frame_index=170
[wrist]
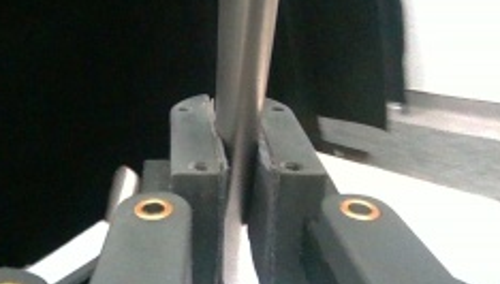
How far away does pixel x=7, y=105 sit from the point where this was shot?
87.8 cm

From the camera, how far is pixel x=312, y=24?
153.8 cm

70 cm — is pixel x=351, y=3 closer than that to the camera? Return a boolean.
false

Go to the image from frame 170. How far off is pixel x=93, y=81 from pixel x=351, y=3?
82.8 cm

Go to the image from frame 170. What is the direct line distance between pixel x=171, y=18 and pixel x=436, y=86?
126.9 cm

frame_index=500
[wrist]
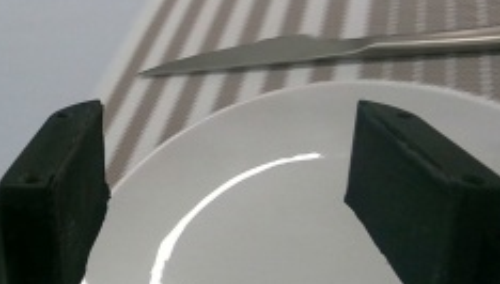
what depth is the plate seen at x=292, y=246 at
17.8 cm

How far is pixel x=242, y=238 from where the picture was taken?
18.4 cm

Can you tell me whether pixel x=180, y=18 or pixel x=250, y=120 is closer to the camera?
pixel x=250, y=120

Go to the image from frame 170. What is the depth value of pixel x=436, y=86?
199.3 cm

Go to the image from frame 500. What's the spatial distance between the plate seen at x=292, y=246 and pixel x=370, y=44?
10.9 cm

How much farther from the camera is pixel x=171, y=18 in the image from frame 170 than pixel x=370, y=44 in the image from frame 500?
92.7 cm

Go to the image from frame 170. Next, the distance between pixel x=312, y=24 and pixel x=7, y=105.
100.6 cm

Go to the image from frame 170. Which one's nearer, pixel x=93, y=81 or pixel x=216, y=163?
pixel x=216, y=163

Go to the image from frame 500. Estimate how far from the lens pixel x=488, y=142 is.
17.7 cm

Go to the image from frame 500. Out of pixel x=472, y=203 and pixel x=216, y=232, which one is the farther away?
pixel x=216, y=232

